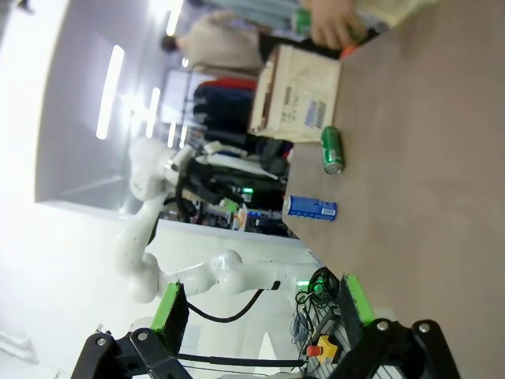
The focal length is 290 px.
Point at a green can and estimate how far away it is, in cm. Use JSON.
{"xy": [334, 163], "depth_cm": 67.9}
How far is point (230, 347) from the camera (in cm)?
176.9
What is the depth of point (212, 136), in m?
2.097
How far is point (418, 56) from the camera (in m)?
0.426
